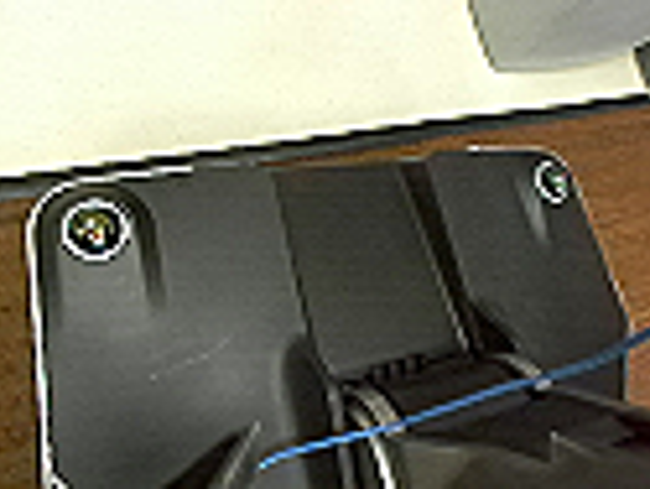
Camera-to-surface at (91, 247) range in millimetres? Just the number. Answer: 407
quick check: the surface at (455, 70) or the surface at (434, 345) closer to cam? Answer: surface at (434, 345)
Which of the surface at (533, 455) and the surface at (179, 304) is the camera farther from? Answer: surface at (179, 304)
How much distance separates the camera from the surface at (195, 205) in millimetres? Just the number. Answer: 453
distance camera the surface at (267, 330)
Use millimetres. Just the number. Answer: 438
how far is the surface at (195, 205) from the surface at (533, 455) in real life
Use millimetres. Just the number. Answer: 344
